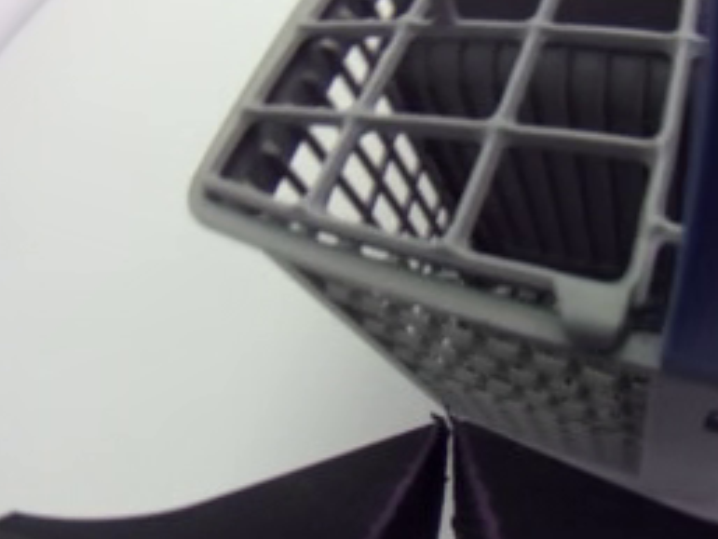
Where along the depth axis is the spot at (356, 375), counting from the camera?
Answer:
around 0.207 m
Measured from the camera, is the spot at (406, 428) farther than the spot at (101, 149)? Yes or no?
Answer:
no
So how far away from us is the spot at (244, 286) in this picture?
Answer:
around 0.243 m
